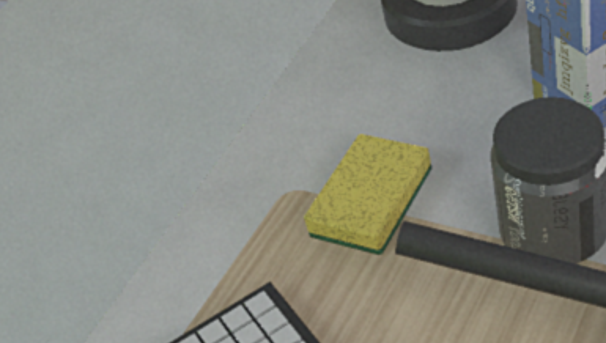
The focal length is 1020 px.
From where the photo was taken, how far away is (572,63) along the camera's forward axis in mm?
773

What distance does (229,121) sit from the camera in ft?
6.812

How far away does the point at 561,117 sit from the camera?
2.262 ft

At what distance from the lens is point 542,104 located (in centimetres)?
70.2

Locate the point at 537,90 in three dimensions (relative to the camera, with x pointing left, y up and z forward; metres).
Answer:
(-0.197, 0.068, 0.842)

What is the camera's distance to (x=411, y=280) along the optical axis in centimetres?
74.8

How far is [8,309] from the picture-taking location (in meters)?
1.844

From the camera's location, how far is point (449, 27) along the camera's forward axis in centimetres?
90.4

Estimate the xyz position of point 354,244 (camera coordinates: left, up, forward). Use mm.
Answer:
(-40, -56, 778)

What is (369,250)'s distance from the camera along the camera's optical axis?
30.45 inches
